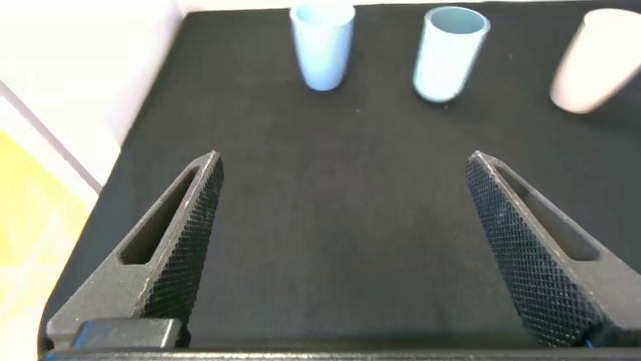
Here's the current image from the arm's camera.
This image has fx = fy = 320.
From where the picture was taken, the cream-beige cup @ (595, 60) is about 14 inches away.
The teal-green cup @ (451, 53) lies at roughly 15 inches from the camera.
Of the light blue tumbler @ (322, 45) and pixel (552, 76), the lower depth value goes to the light blue tumbler @ (322, 45).
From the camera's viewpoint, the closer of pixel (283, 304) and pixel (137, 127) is pixel (283, 304).
